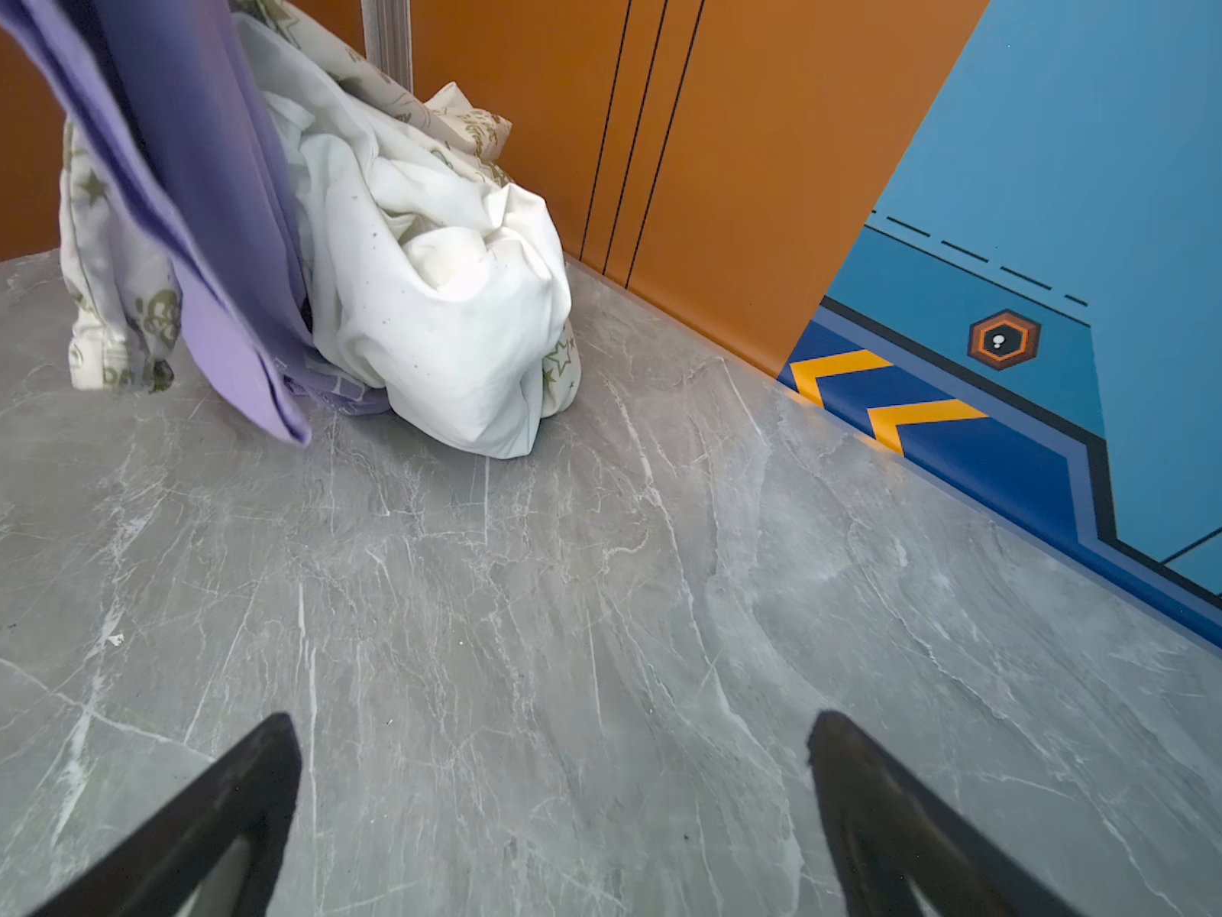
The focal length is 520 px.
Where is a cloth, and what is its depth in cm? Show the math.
Pixel: (436, 275)
Endpoints: (316, 343), (445, 143)
Span in the image = sqrt((445 - 316)^2 + (343 - 143)^2) = 238 px
Actual span: about 13.8 cm
Distance = focal length * actual span / span in the image = 520 * 13.8 / 238 = 30.2 cm
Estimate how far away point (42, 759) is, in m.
0.239
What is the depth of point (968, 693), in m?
0.332
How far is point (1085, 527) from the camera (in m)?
0.438
